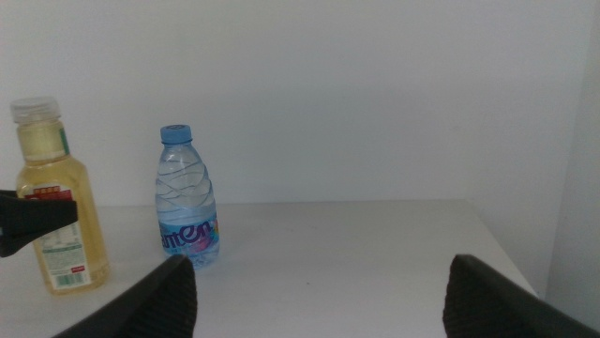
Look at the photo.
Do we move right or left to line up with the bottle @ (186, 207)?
Left.

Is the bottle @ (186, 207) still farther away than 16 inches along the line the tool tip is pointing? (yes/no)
No

